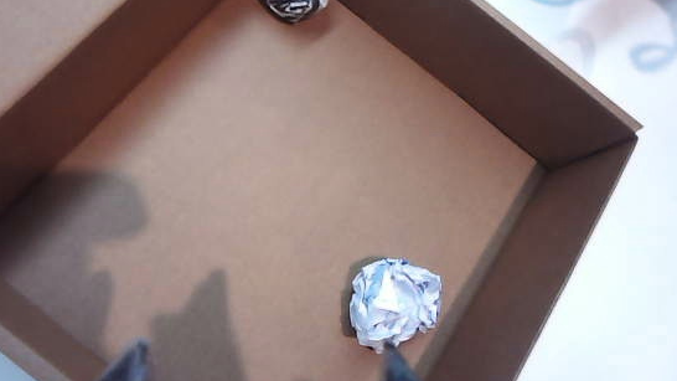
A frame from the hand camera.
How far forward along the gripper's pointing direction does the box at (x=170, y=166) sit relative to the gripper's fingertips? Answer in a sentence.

The fingertips would draw level with the box at (x=170, y=166) after a forward move of 5.9 inches.

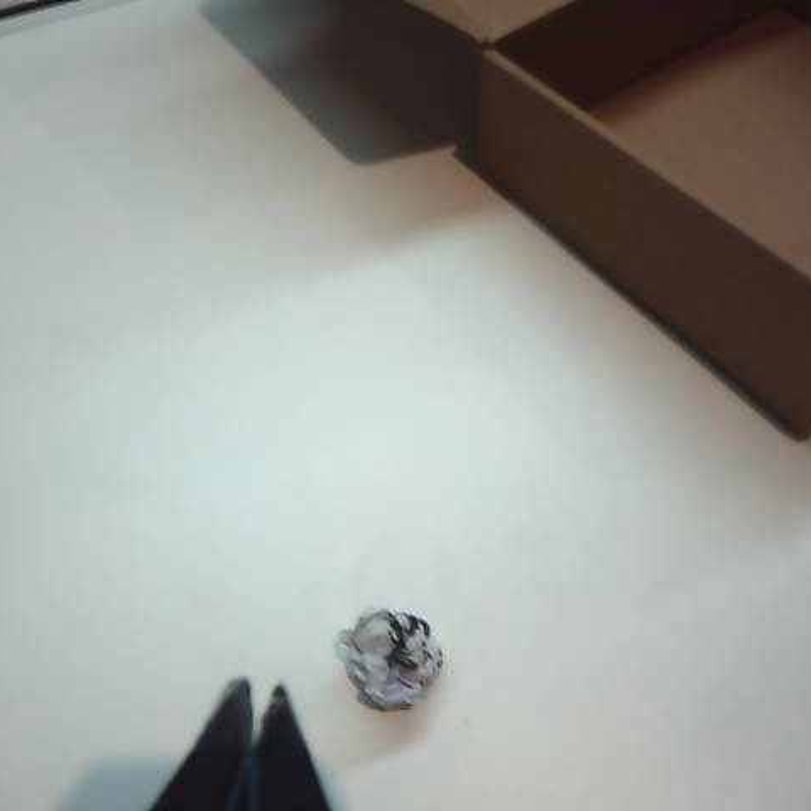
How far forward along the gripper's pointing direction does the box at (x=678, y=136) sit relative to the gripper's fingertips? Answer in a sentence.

The fingertips would draw level with the box at (x=678, y=136) after a forward move of 12.5 inches.

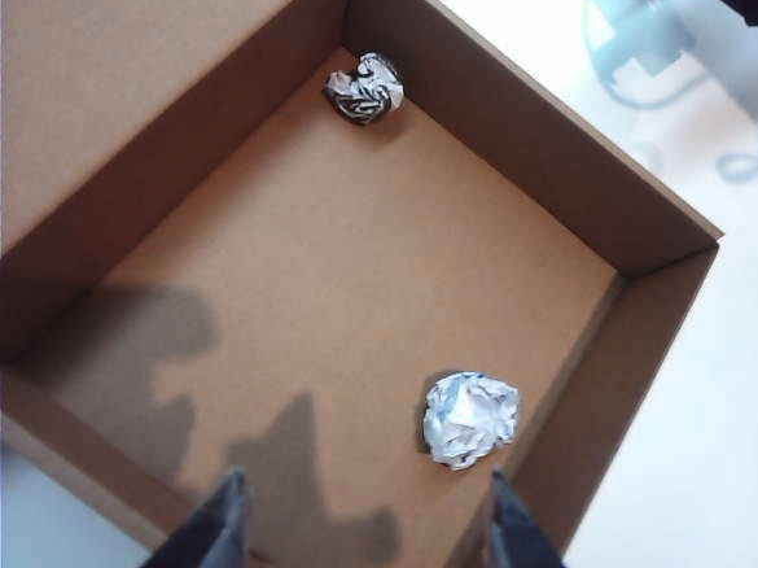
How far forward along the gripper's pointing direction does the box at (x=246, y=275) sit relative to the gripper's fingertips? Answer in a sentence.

The fingertips would draw level with the box at (x=246, y=275) after a forward move of 5.8 inches.

